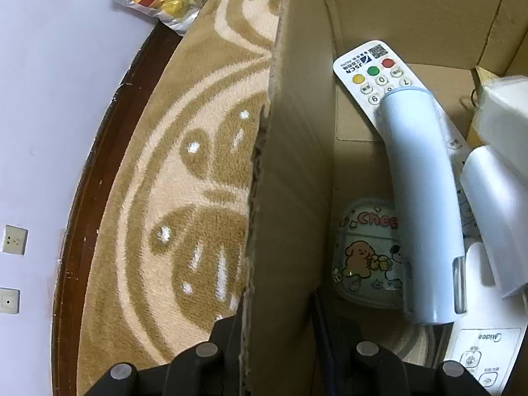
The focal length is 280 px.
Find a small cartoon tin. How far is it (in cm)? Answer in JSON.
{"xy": [368, 266], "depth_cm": 13.4}
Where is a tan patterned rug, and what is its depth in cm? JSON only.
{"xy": [169, 263], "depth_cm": 21.3}
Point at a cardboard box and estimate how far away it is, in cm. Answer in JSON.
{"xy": [452, 6], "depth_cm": 10.7}
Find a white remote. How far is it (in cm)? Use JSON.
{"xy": [370, 70], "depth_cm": 15.4}
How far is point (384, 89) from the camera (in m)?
0.149
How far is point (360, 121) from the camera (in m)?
0.172
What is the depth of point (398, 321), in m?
0.145
